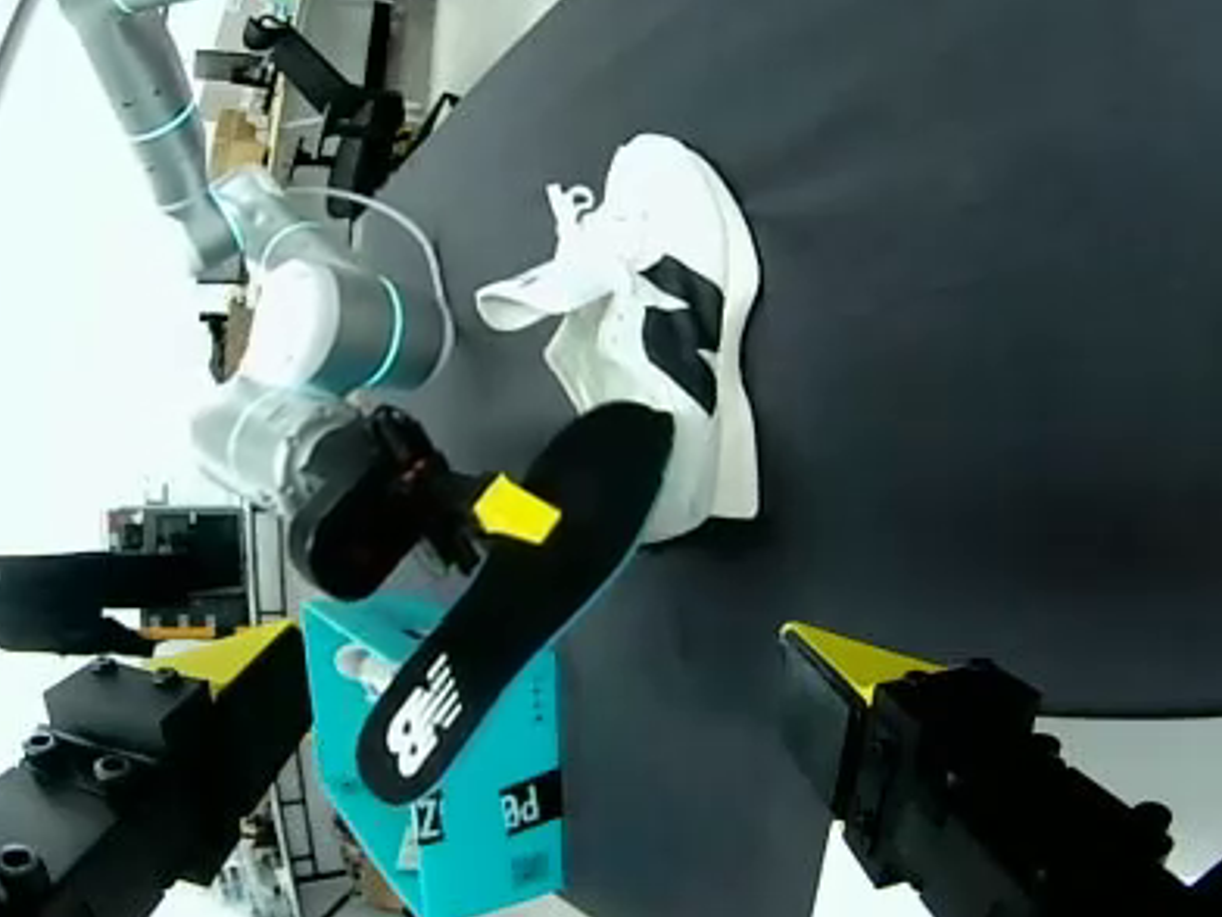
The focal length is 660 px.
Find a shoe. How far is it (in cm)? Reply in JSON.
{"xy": [649, 279], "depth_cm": 41.5}
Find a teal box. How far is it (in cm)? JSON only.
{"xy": [469, 853], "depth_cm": 49.8}
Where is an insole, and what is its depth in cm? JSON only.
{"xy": [600, 466], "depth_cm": 35.9}
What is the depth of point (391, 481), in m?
0.384
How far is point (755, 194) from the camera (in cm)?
42.4
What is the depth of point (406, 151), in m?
2.681
